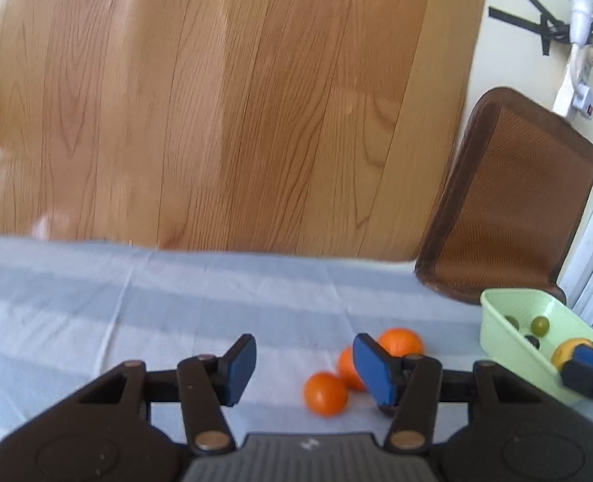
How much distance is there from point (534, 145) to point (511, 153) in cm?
5.1

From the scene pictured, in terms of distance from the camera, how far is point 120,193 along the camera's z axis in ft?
1.194

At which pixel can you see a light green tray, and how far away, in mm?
(519, 341), 243 mm

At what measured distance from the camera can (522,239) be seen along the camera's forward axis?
0.473m

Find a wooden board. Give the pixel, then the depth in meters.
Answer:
[213, 115], 0.346 meters

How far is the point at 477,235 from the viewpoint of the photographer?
456 millimetres

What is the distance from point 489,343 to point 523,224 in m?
0.273

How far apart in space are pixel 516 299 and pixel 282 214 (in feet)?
1.040

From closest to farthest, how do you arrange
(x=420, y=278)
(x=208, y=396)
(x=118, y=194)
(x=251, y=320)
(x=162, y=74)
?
1. (x=208, y=396)
2. (x=251, y=320)
3. (x=162, y=74)
4. (x=118, y=194)
5. (x=420, y=278)

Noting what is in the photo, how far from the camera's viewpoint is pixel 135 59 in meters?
0.301

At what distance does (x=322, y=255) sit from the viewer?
0.449m

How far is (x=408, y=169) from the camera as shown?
0.408 metres

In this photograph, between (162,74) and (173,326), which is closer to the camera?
(173,326)

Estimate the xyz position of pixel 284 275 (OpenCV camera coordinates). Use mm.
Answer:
(-14, 40, 384)

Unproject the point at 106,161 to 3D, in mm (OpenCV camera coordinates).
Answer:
(-231, -100, 346)

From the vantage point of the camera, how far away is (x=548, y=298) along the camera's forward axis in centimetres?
35.0

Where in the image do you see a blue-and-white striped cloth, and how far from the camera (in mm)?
[80, 296], 258 mm

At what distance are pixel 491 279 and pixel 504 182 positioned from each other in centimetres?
16.8

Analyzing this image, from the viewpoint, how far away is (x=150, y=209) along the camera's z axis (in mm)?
377

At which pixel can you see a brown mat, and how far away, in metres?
(519, 199), 0.433 metres
